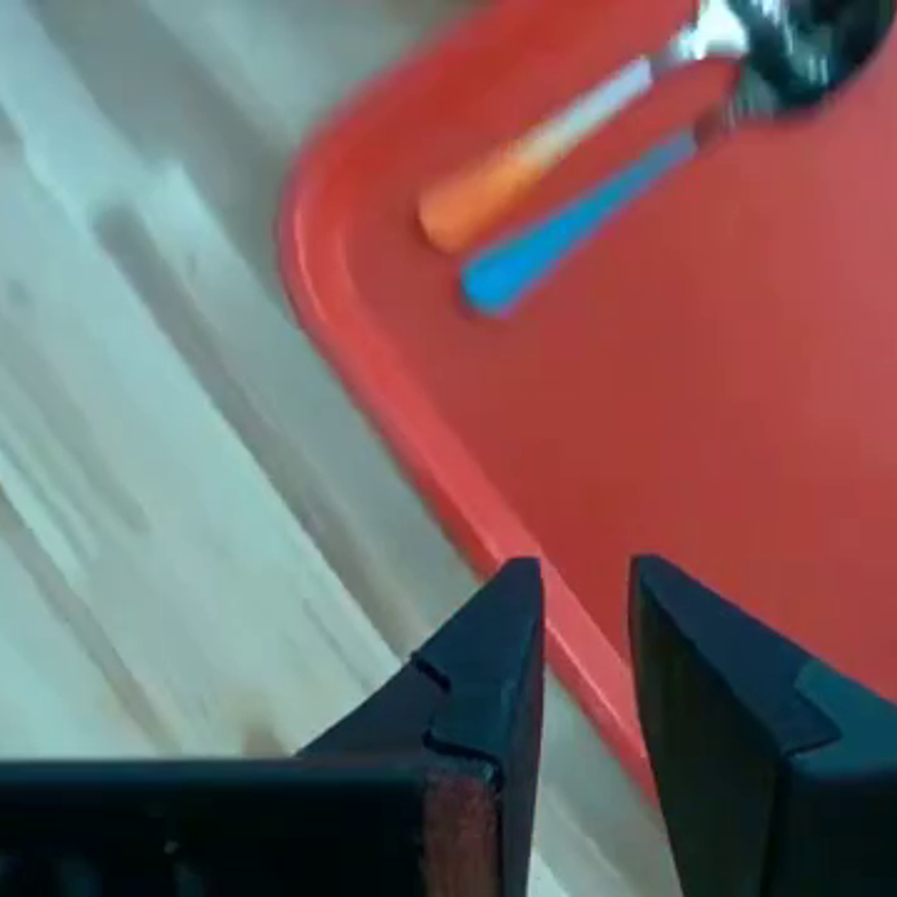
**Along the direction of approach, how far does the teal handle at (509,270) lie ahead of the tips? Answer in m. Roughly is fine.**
Something like 0.24 meters.

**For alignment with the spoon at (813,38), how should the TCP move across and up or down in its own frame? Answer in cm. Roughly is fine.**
Go 11 centimeters right and 10 centimeters up.

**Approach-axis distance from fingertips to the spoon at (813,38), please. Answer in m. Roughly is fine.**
The spoon at (813,38): 0.26 meters.

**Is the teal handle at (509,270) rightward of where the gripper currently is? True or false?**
false

